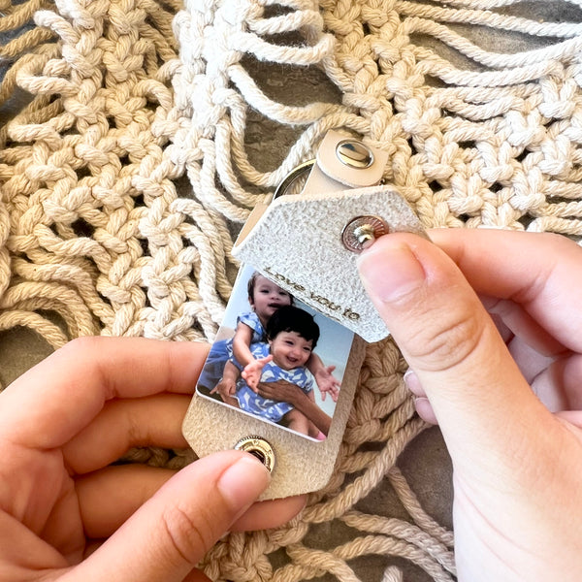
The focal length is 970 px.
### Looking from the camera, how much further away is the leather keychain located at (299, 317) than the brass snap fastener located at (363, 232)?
3.0 centimetres

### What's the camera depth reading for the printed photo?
23.2 centimetres

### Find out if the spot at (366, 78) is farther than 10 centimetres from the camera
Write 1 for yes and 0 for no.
1

